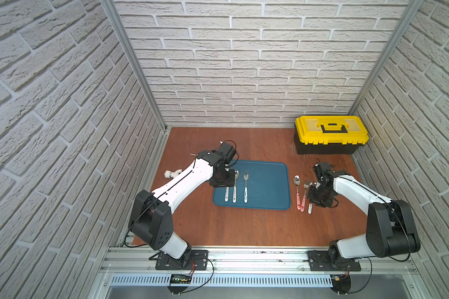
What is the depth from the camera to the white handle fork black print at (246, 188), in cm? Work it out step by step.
Actual size ~ 16.0 cm
Edges: (246, 173), (246, 203)
Size in the image = 203 - 173 = 30 px
Focal length ~ 190 px
Depth = focal length * actual size / size in the image = 190 * 16.0 / 30 = 101.3 cm
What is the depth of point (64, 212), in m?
0.576
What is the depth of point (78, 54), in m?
0.613
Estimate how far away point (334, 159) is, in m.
1.077
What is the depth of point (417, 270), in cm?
74.1
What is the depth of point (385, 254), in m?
0.432
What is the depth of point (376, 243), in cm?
45.5
